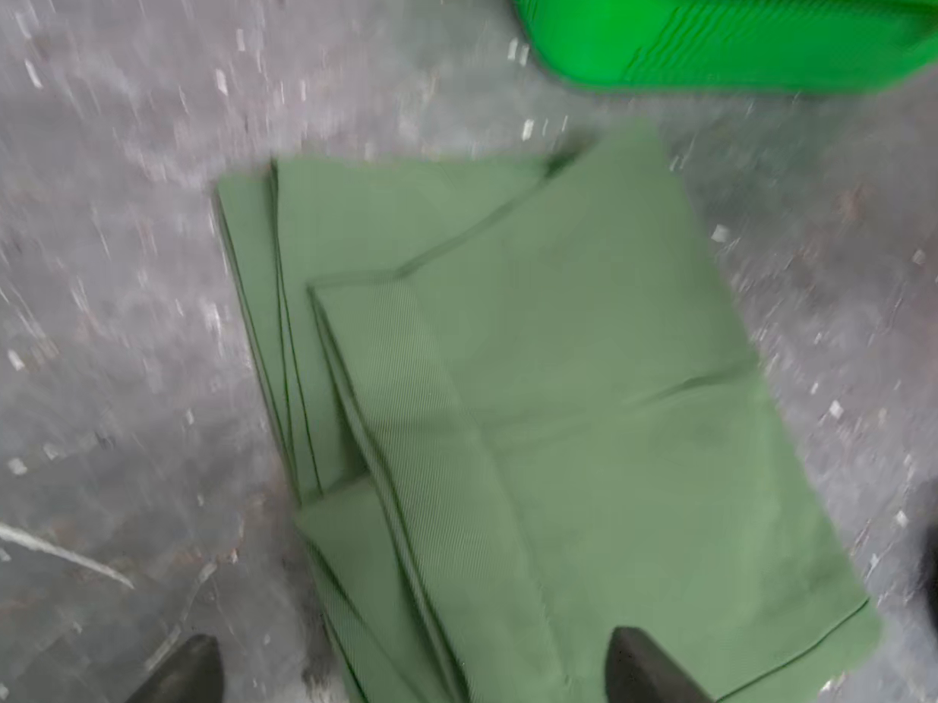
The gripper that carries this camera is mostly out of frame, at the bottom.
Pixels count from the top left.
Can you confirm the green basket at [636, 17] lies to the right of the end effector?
Yes
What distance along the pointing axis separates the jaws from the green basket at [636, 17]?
Roughly 22.2 centimetres.
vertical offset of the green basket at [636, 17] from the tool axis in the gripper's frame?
12.2 centimetres up.
